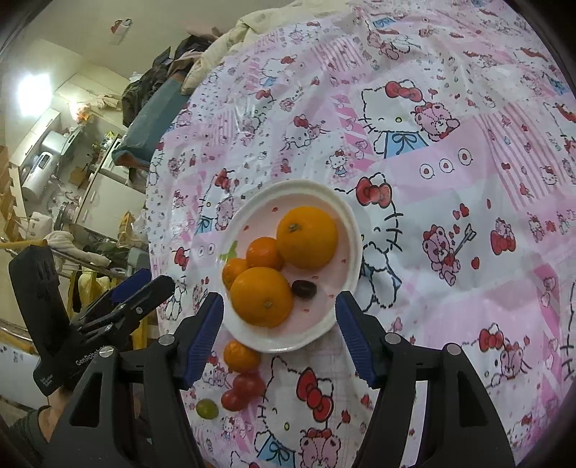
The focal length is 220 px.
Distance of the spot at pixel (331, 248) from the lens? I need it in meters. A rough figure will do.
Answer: 0.21 meters
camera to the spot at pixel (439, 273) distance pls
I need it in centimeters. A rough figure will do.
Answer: 15 centimeters
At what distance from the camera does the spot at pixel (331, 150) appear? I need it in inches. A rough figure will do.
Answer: 10 inches
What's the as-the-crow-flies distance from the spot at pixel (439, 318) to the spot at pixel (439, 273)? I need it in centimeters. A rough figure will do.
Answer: 4 centimeters
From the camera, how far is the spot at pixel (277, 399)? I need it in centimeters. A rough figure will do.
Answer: 20 centimeters
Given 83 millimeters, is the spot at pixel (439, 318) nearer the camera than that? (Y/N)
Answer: N
